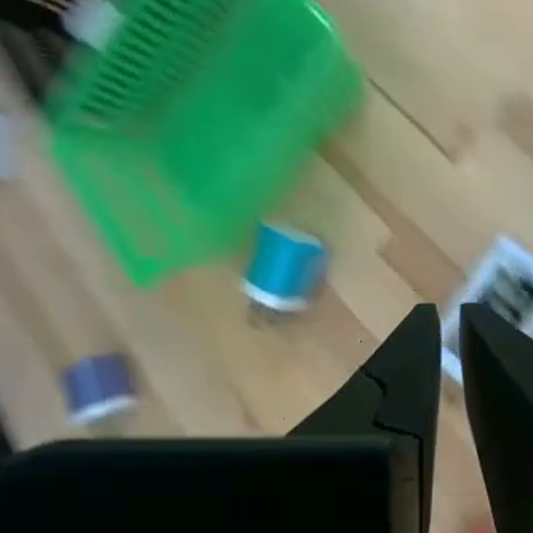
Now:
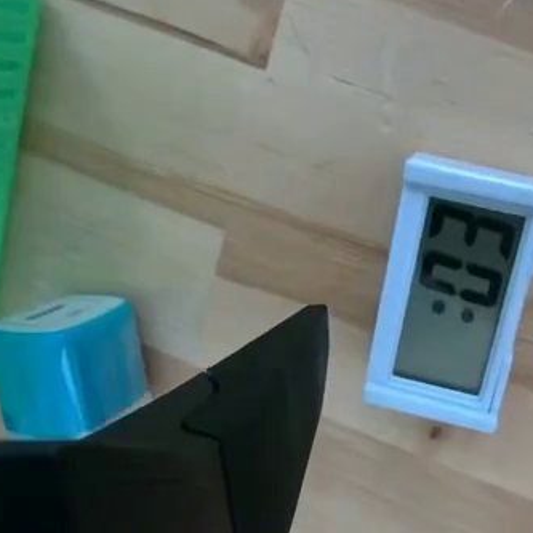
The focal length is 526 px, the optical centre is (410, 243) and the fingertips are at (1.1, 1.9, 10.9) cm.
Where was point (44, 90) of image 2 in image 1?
[345, 128]
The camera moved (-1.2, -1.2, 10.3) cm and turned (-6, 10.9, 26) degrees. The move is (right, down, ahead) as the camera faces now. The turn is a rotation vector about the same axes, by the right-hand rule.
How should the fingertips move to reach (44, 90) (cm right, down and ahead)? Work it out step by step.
Same point in image 1: (345, 128)
Lens distortion: small
Corrected for the turn = (345, 128) rotated by (6, -10.9, -26) degrees = (179, 130)
Shift in x = 179 - 44 = 135 px
Pixels from centre = 179 - 410 = -231 px
Depth = (focal length * move right - pixels from centre * move ahead) / shift = (526 * (-1.2) - (-231) * 10.3) / 135 = (-631.2 - (-2379.3)) / 135 = 1748.1 / 135 = 12.9 cm
Right of the camera ≈ -9.1 cm
Down from the camera ≈ -3.8 cm
Offset = (right, down, depth) - fingertips = (-9.1, -3.8, 12.9) - (1.1, 1.9, 10.9) = (-10.2, -5.7, 2.0) cm
Between the fingers? no
